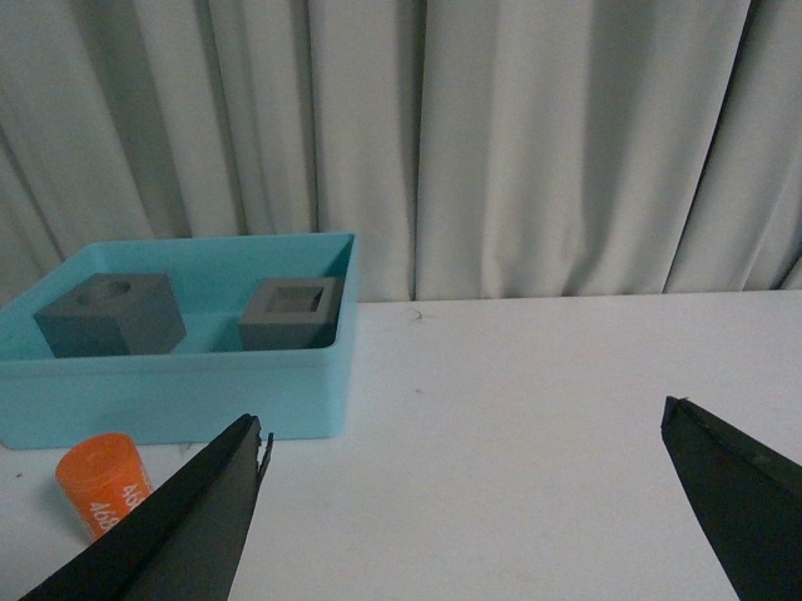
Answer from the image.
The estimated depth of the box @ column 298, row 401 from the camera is 0.414 m.
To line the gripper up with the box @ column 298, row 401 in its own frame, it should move 0.094 m to the left and 0.205 m down.
